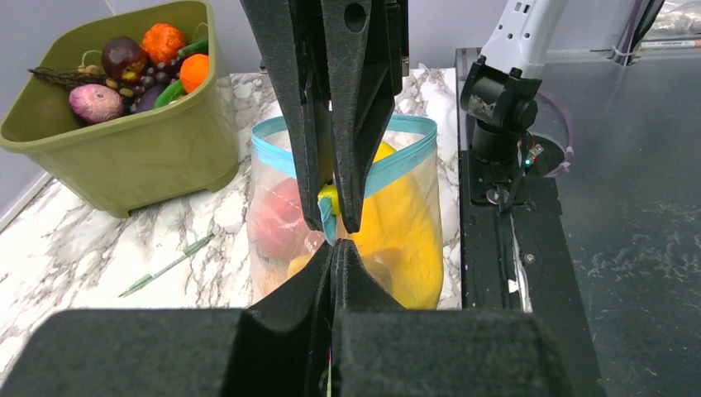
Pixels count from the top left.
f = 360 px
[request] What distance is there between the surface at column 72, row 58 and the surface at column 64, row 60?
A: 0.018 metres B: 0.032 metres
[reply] A
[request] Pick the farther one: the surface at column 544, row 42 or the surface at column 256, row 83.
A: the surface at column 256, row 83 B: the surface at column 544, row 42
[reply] A
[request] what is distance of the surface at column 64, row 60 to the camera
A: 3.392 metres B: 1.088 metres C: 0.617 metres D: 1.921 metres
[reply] C
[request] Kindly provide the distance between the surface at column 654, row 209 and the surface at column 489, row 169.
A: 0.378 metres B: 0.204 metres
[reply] B
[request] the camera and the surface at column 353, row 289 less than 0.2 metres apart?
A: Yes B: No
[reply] A
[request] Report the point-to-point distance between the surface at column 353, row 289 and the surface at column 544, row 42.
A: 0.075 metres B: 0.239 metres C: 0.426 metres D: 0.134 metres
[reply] C
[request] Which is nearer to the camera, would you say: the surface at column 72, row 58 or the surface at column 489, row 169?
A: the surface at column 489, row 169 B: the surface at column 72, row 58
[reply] A
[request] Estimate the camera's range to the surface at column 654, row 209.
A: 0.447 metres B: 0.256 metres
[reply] A
